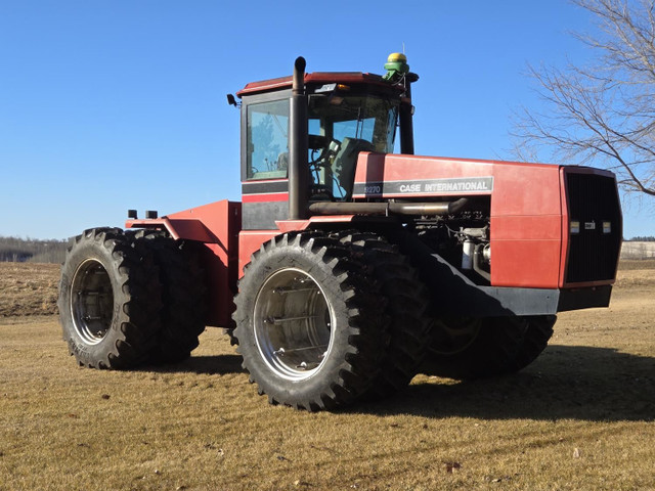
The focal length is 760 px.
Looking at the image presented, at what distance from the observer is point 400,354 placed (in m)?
6.57

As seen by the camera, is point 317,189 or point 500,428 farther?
point 317,189

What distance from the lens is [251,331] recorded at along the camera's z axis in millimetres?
7426

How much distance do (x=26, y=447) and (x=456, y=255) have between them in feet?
14.0

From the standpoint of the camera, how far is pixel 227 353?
35.2 feet

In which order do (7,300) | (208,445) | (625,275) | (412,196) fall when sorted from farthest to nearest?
(625,275) → (7,300) → (412,196) → (208,445)

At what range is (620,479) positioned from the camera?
15.9 ft

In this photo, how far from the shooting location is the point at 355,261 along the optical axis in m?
6.69

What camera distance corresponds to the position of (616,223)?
23.1ft

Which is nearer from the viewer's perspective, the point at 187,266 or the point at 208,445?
the point at 208,445

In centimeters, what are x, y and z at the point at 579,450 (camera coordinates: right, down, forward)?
(181, 148, 549)

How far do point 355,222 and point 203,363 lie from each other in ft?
10.9

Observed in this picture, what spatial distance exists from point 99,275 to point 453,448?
594 cm

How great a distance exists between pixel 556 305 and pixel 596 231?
0.88m

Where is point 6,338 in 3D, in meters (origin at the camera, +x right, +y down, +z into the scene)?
(-5.32, 1.54, 12.66)

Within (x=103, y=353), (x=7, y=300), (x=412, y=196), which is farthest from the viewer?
(x=7, y=300)

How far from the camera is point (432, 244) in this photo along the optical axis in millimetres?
7688

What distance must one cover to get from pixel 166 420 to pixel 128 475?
149cm

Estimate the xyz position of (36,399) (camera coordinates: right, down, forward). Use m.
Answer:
(-2.74, 1.45, 7.18)

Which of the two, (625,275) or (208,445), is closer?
(208,445)

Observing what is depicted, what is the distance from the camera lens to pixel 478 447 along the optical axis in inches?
220

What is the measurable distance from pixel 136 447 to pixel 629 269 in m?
35.9

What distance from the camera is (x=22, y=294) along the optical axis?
1995cm
